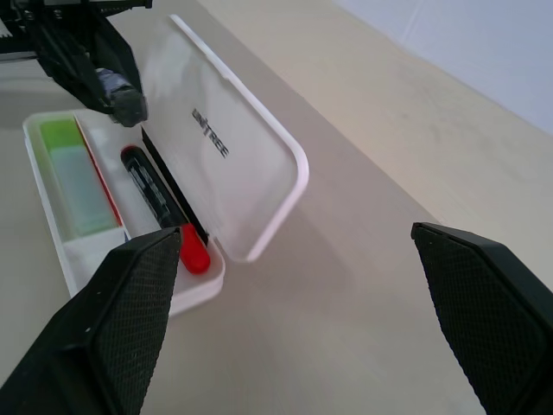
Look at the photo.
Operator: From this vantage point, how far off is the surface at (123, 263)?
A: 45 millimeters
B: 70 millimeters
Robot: B
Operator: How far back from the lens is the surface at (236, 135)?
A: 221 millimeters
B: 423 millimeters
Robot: A
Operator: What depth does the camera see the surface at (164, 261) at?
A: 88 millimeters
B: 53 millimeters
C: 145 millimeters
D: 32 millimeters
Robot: A
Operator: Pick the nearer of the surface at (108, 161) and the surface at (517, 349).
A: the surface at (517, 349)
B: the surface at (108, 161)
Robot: A
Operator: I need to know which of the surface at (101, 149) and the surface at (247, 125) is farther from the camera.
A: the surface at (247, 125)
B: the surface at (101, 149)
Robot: B
